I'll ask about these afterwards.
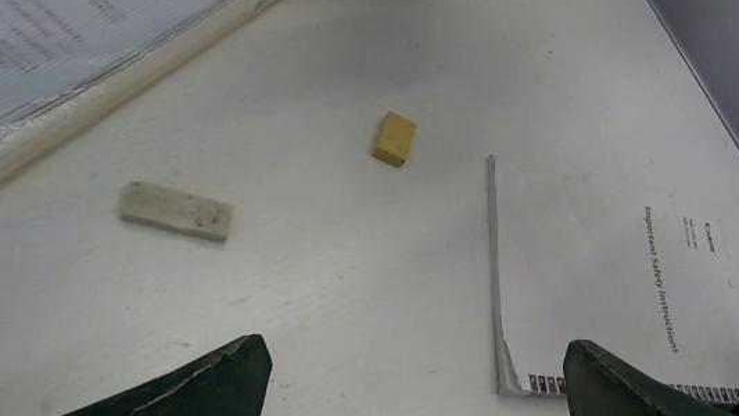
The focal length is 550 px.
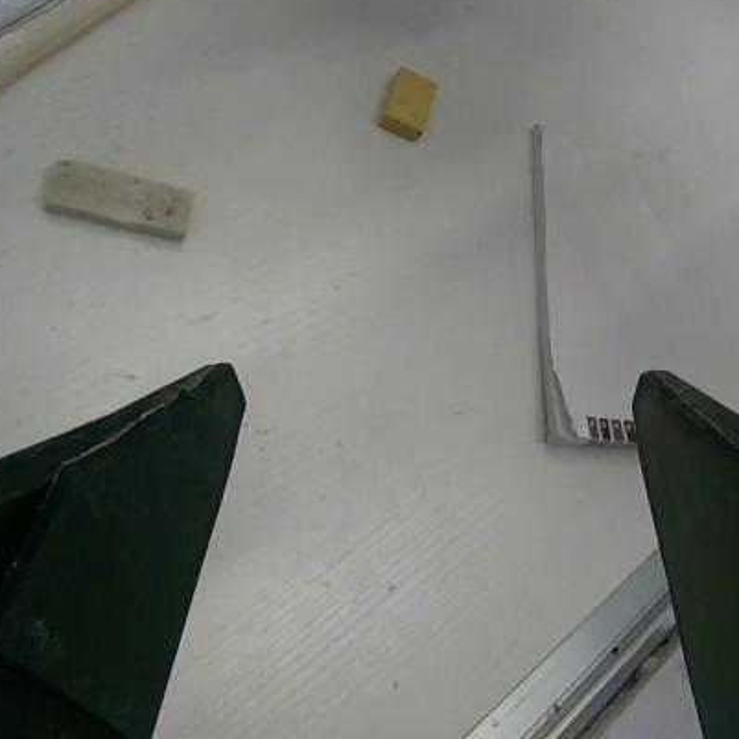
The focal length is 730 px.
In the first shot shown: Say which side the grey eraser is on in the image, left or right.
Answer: left
